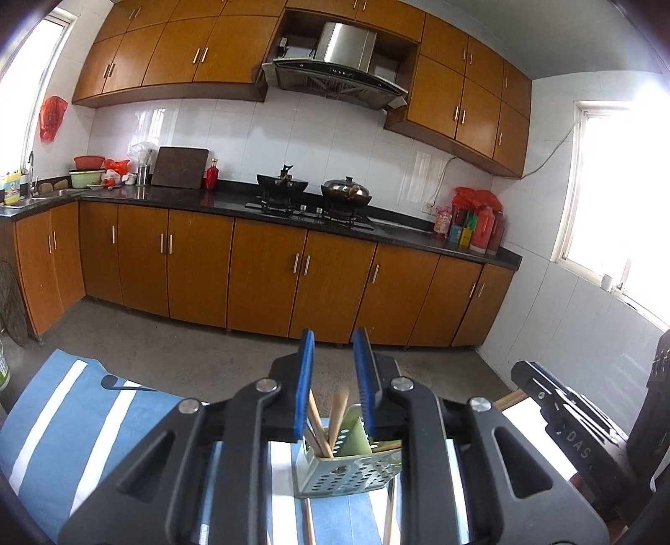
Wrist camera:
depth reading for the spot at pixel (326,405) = 1.13 m
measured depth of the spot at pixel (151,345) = 1.12 m
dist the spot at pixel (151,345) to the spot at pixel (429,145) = 2.30 m
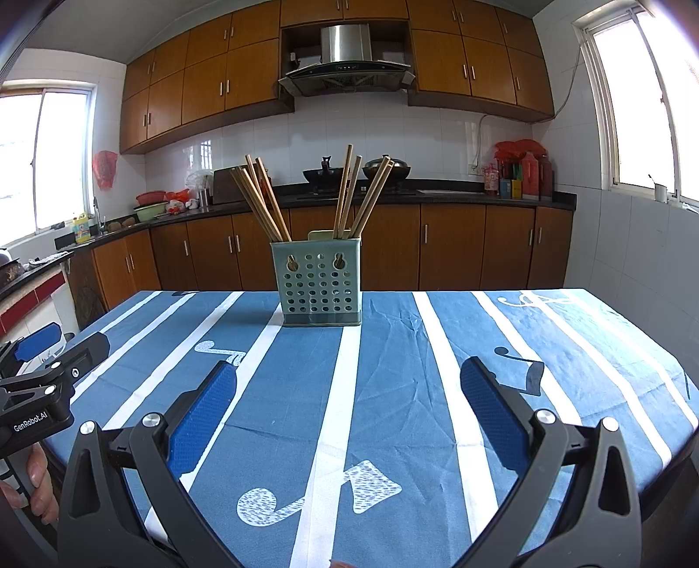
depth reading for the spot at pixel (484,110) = 1.56 m
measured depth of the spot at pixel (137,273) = 1.46 m
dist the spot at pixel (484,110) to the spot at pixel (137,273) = 2.81 m
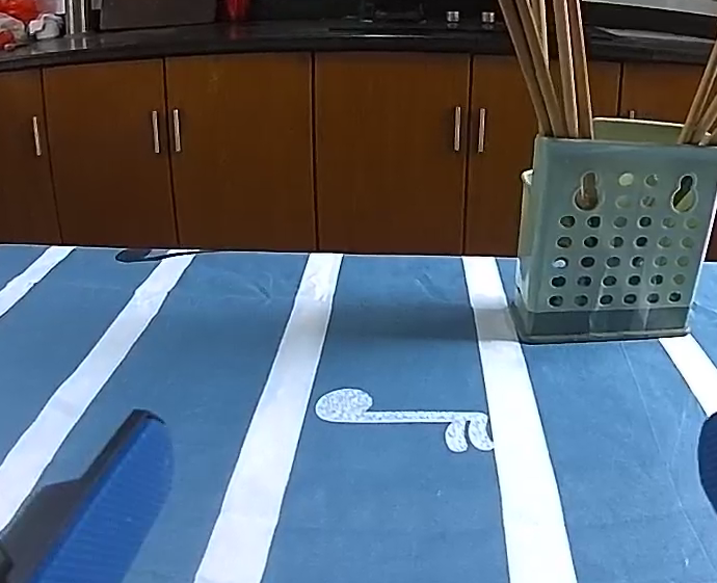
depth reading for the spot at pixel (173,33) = 1.64 m
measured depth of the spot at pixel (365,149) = 1.51 m
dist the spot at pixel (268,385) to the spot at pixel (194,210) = 1.32 m
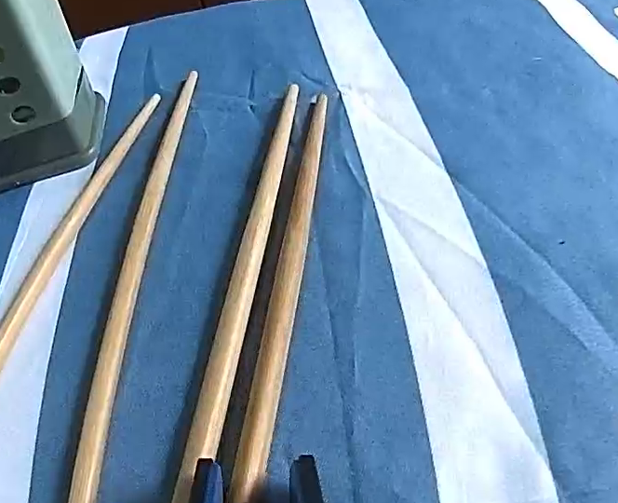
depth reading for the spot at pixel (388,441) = 0.13 m
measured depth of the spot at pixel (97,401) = 0.14 m
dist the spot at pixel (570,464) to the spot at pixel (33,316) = 0.16 m
